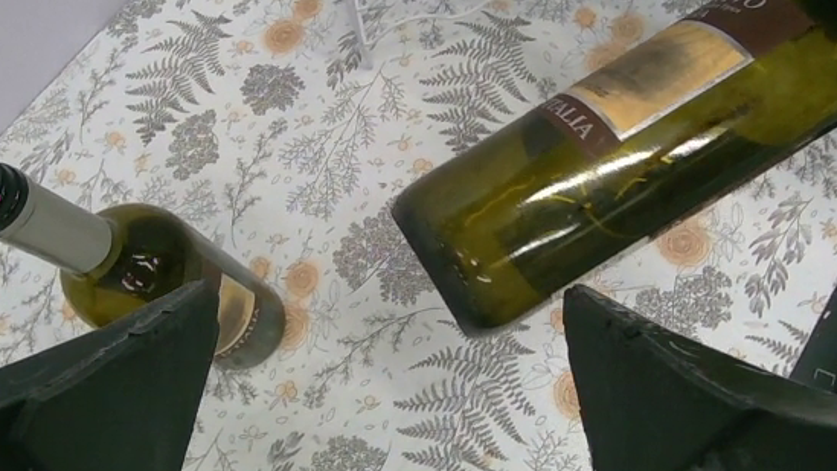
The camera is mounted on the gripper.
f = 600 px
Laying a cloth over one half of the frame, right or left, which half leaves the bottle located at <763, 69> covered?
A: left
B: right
B

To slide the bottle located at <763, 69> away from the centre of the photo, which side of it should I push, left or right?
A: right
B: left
B

